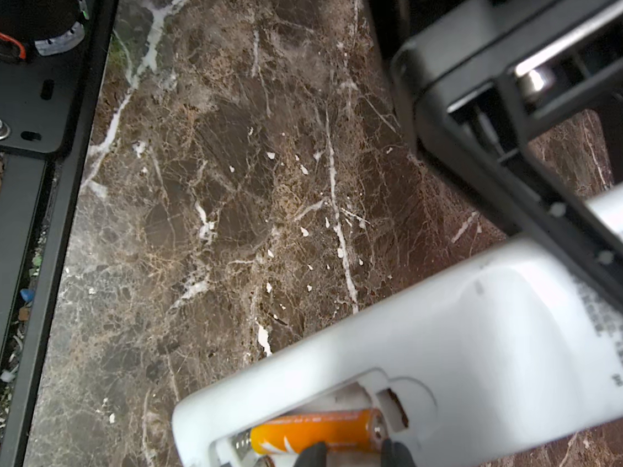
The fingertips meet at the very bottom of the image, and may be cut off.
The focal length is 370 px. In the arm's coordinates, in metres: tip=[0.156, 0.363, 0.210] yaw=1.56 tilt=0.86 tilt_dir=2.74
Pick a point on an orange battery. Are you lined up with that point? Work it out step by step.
Orange battery: pixel (350, 430)
Spot straight below the gripper: (340, 462)
Error right in the image ≈ 0.002 m
Error up in the image ≈ 0.007 m
Image right, in the arm's axes = (cos(yaw), sin(yaw)) = (cos(1.56), sin(1.56)) = (0.011, 1.000)
Image up, in the arm's axes = (-sin(yaw), cos(yaw)) = (-1.000, 0.011)
Move = error right × image right + error up × image up = 0.002 × (0.011, 1.000) + 0.007 × (-1.000, 0.011) = (-0.007, 0.002) m
New position = tip + move = (0.156, 0.363) + (-0.007, 0.002) = (0.149, 0.365) m
Distance to move = √((-0.007)² + 0.002²) = 0.007 m
Lined up (within 0.02 m)? 0.007 < 0.02, so yes
